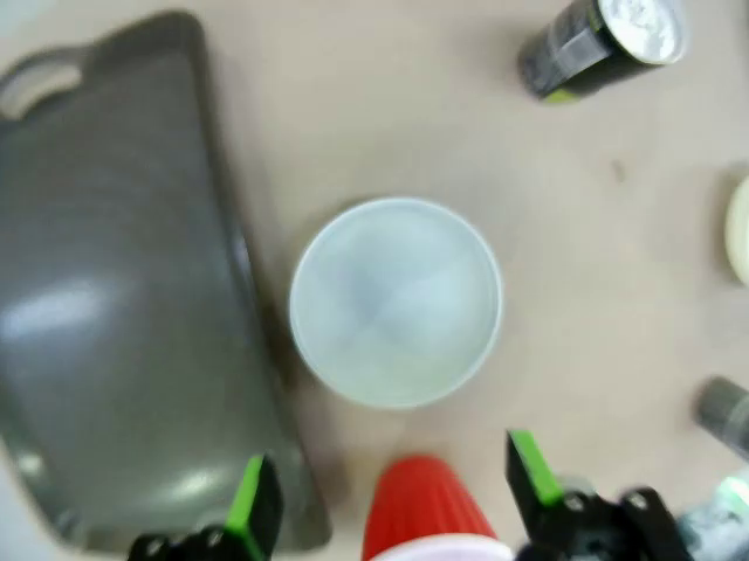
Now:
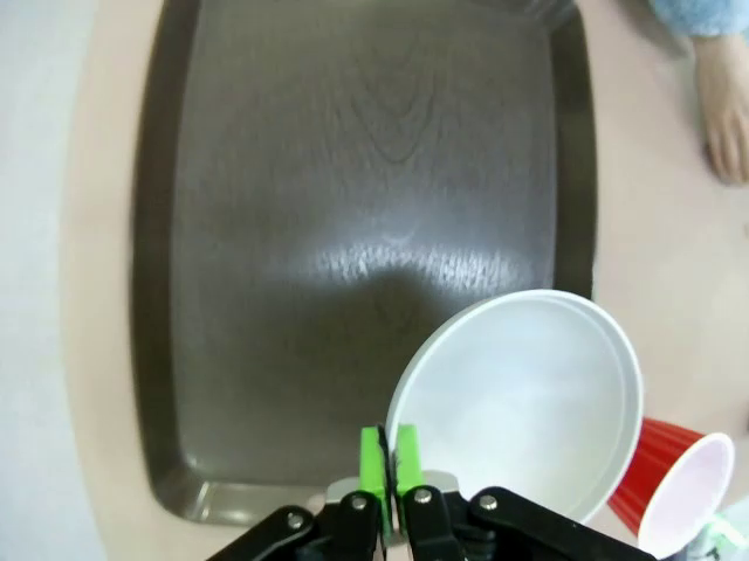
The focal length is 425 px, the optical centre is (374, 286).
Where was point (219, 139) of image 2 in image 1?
out of view
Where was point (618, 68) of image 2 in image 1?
[297, 57]
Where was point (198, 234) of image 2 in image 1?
[12, 372]
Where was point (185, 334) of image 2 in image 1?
[34, 434]
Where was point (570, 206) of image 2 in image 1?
[238, 274]
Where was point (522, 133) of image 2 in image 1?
[174, 214]
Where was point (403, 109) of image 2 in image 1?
[76, 240]
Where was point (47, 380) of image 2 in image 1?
out of view
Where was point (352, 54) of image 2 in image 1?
[36, 208]
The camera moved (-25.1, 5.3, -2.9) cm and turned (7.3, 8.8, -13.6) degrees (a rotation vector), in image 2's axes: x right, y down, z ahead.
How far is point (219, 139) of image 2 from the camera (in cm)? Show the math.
In image 1: out of view, so can't triangulate
Depth: about 22.6 cm
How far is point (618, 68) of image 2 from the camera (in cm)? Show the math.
In image 1: (297, 57)
Lens distortion: too large to triangulate
Depth: about 27.1 cm
